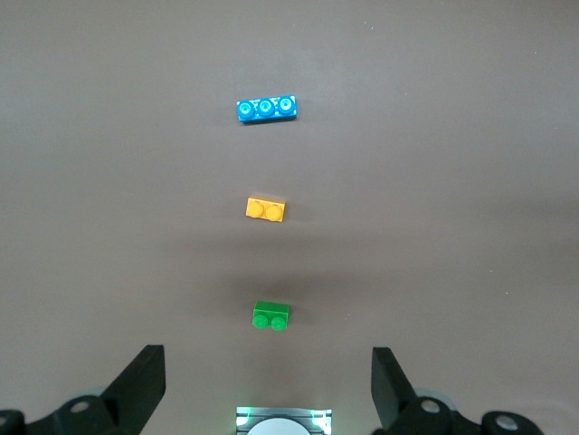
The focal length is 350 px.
Is it the point at x=231, y=30 or the point at x=374, y=417 that's closer to the camera?
Answer:
Closer: the point at x=231, y=30
Looking at this photo, what's the depth of the point at x=304, y=115? Measure in inches.
Answer:
Estimated at 23.4 inches.
How far back from the lens is the point at x=59, y=368? Measure in inches.
Answer:
The point at x=59, y=368 sits about 27.7 inches away.
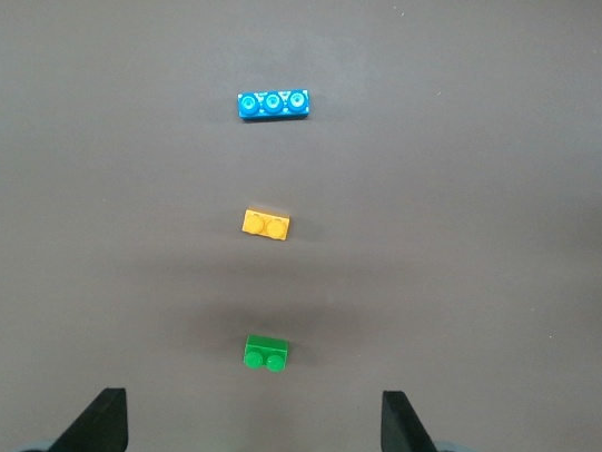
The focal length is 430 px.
Looking at this photo, what's the depth of the point at x=282, y=297? Measure in inches.
Answer:
Estimated at 26.1 inches.
How far back from the lens is the point at x=267, y=49? Measure in inches.
Answer:
The point at x=267, y=49 sits about 23.6 inches away.
